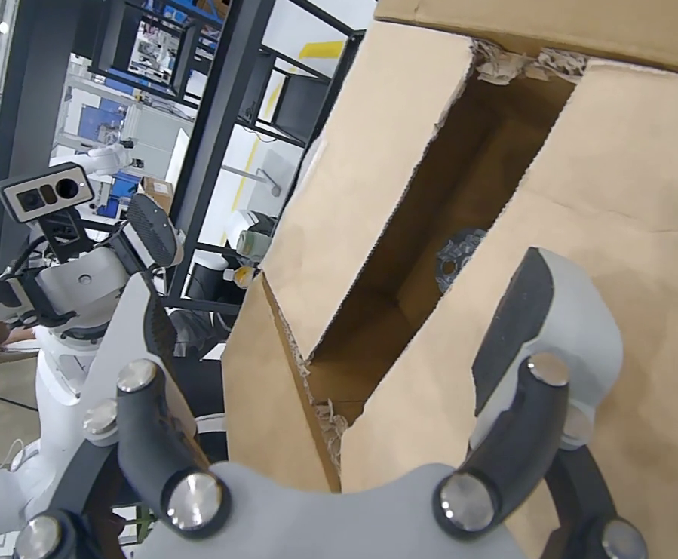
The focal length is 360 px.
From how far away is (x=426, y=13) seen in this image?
195 millimetres

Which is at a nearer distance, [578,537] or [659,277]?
[578,537]

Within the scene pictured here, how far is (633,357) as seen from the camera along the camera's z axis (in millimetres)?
112

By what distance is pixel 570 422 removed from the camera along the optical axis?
0.076m

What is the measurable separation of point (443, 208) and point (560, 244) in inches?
10.16

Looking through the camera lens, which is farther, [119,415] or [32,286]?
[32,286]

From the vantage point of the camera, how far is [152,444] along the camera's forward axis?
0.072m

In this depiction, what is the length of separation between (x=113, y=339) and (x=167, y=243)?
0.191 meters

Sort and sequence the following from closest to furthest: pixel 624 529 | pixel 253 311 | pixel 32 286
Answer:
pixel 624 529 < pixel 32 286 < pixel 253 311

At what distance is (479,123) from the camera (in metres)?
0.327

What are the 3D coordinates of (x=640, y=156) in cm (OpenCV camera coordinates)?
(9.8, -3.9, 10.9)

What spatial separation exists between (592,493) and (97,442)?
9.9cm

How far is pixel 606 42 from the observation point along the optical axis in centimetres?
11.3

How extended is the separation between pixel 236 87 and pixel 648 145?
2.429ft

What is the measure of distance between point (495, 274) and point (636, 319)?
0.171 feet

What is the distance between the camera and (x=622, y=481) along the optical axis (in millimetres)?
113

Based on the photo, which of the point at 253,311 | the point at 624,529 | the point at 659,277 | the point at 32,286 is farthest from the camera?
the point at 253,311

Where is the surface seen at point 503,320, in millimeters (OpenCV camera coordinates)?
(39, 10, 89)

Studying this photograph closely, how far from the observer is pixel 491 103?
1.003ft

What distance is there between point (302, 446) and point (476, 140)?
29.9 cm

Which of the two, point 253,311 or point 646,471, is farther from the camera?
point 253,311

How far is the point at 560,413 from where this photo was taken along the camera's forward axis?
6.9cm

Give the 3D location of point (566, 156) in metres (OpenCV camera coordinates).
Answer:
(0.086, -0.045, 0.130)
